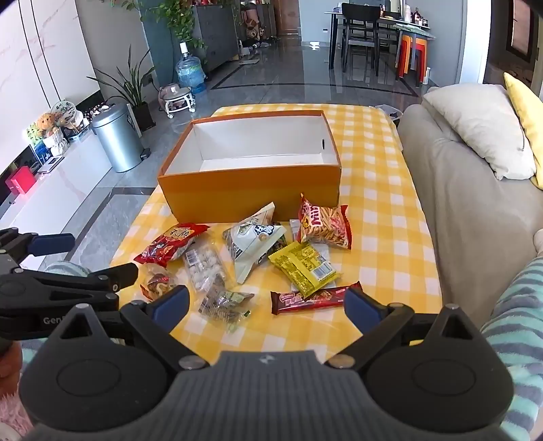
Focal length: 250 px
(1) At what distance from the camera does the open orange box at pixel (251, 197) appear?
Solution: approximately 16 inches
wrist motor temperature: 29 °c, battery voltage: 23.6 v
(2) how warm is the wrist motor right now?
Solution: 29 °c
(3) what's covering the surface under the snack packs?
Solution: a yellow and white checked cloth
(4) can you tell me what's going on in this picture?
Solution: a black gripper is held over a table with several wrapped snacks and an orange box on it, in a room with a sofa and plants.
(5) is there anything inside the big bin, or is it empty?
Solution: it looks empty.
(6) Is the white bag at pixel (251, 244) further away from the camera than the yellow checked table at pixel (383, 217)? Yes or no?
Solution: no
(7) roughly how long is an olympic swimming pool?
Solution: 50 metres
